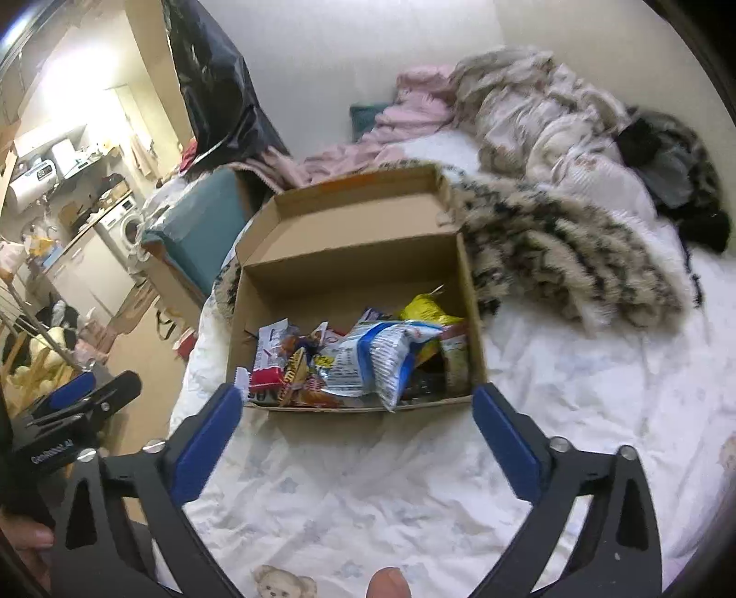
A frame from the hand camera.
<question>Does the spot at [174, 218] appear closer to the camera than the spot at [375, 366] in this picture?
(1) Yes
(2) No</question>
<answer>2</answer>
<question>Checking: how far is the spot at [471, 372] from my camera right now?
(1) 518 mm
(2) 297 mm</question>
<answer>2</answer>
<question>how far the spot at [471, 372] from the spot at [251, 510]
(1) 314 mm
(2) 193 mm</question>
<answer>1</answer>
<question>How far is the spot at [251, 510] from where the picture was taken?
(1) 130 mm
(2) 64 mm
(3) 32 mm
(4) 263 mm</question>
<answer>4</answer>
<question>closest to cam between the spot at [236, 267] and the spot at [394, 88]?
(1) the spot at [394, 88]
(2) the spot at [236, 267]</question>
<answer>2</answer>
